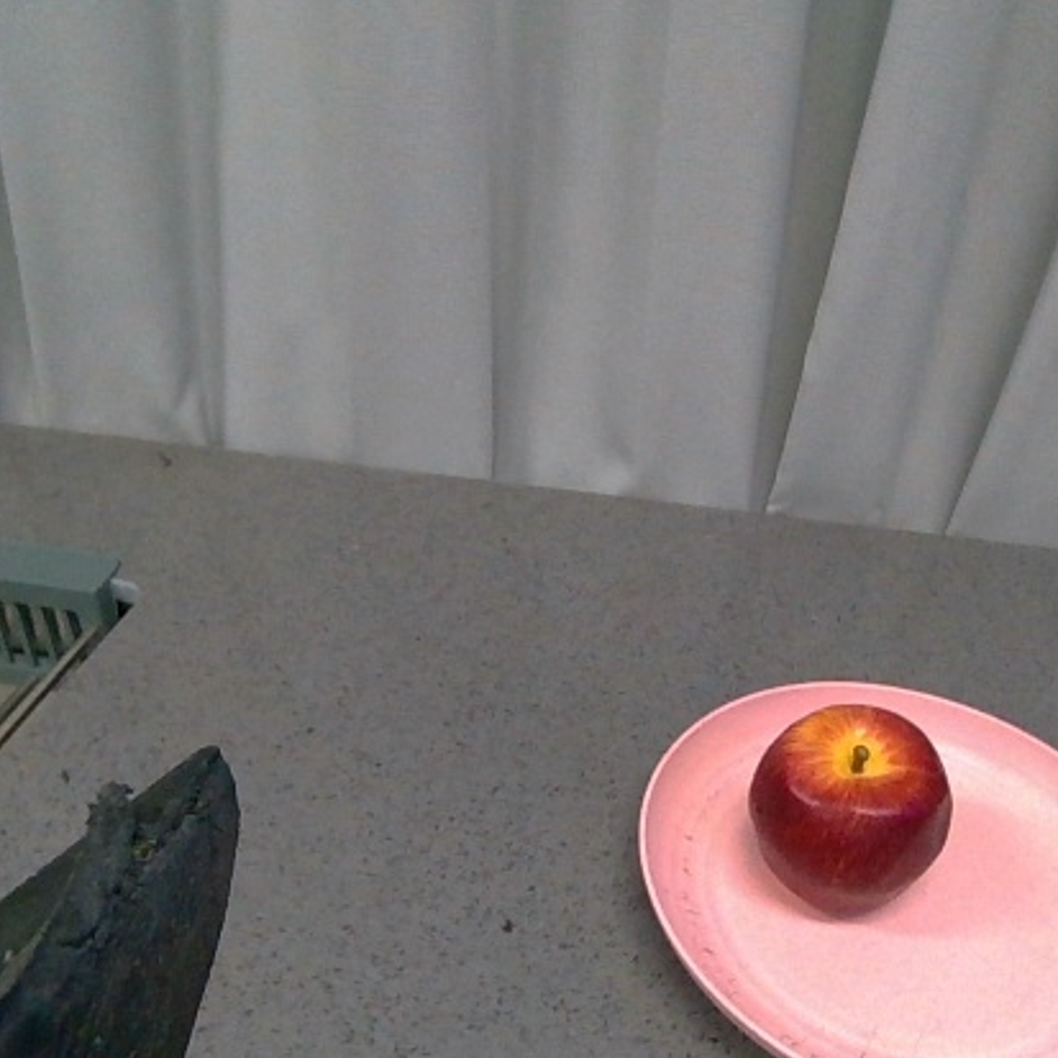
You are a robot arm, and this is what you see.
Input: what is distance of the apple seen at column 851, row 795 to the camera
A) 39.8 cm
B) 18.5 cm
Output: A)
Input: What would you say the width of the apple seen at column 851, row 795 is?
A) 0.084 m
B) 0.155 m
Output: A)
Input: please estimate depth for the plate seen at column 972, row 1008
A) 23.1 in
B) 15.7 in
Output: B)
